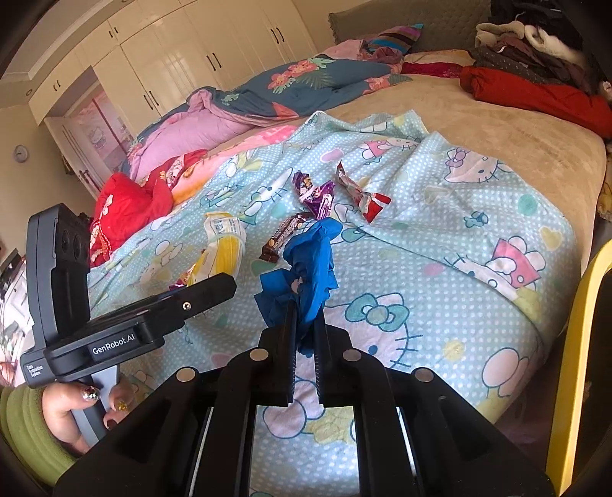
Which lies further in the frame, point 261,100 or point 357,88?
point 261,100

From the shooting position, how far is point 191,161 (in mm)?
553

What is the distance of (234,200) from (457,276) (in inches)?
14.23

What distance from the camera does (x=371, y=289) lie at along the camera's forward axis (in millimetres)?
180

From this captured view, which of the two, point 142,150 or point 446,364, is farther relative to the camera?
point 142,150

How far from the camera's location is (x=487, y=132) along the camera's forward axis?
11.26 inches

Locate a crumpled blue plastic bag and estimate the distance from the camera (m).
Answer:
(310, 264), 0.118 m

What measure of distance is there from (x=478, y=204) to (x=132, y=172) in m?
1.286

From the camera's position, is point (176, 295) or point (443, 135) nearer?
point (176, 295)

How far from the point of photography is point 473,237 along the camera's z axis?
16.4 cm

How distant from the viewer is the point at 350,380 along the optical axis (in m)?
0.068

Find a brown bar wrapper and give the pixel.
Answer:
(283, 233)

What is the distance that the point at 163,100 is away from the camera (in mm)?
1813

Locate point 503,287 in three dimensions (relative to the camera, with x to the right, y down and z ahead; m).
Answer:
(0.149, 0.027, 0.127)

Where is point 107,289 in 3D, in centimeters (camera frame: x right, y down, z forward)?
(-44.3, 8.7, 38.4)

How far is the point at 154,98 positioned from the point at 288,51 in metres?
1.618

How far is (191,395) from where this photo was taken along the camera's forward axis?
0.185 feet

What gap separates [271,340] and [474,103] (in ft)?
2.249

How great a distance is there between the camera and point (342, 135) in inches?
14.49
